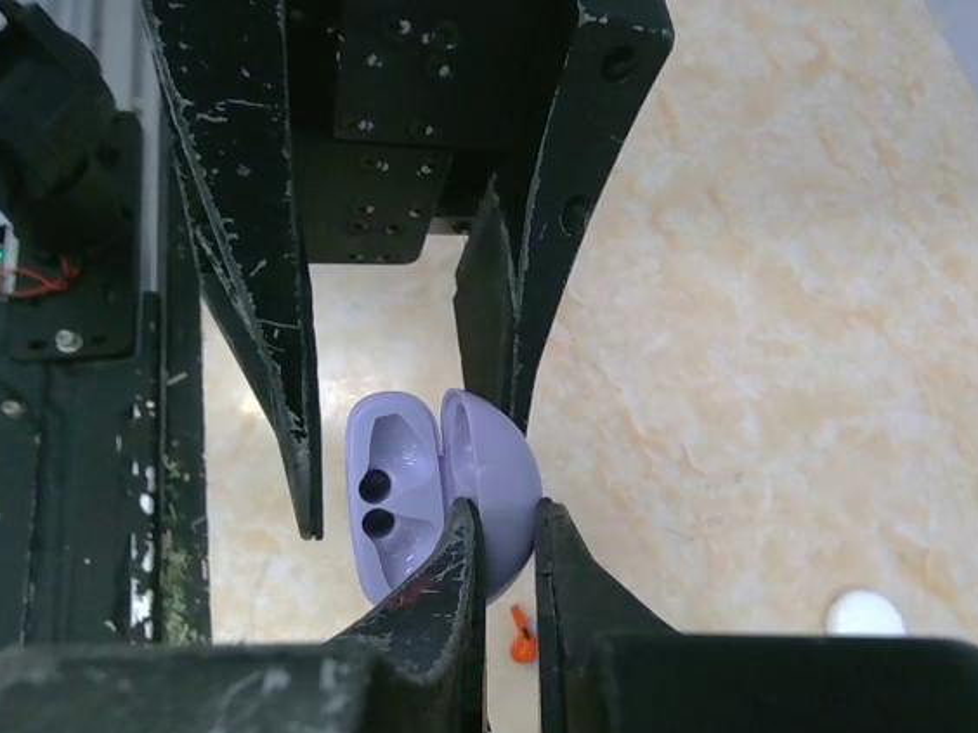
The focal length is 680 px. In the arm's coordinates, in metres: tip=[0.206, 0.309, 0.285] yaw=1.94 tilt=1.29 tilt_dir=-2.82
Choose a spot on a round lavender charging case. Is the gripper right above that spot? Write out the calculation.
Round lavender charging case: pixel (411, 467)
Where the gripper would land: (523, 513)
Gap right in the image ≈ -0.024 m
Gap up in the image ≈ 0.009 m
Image right, in the arm's axes = (cos(yaw), sin(yaw)) = (cos(1.94), sin(1.94)) = (-0.361, 0.933)
Image up, in the arm's axes = (-sin(yaw), cos(yaw)) = (-0.933, -0.361)
Move = gap right * image right + gap up * image up = -0.024 * (-0.361, 0.933) + 0.009 * (-0.933, -0.361) = (0.000, -0.026) m
New position = tip + move = (0.206, 0.309) + (0.000, -0.026) = (0.206, 0.283) m
Length of the move = sqrt(0.000^2 + (-0.026)^2) = 0.026 m
Lined up (within 0.02 m)? 0.026 >= 0.02, so no
